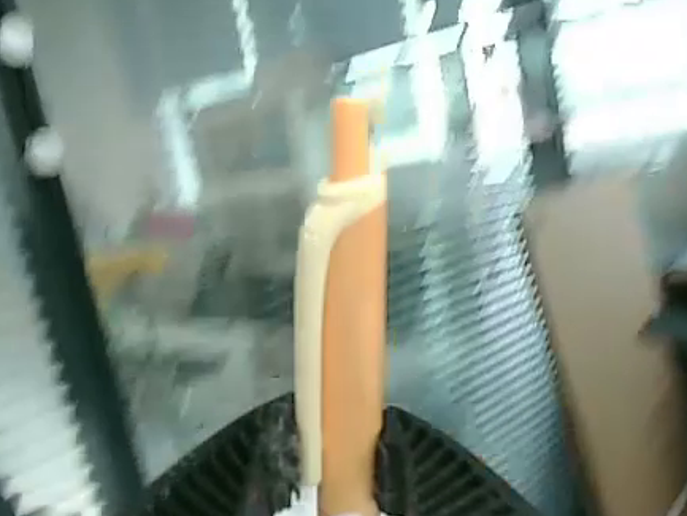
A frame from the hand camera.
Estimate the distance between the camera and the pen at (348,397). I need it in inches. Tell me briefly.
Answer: Roughly 4.9 in from the viewpoint.
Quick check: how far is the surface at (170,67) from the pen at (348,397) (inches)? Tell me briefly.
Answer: About 27.7 in apart.
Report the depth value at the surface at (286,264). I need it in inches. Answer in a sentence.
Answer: I'd estimate 34.0 in.
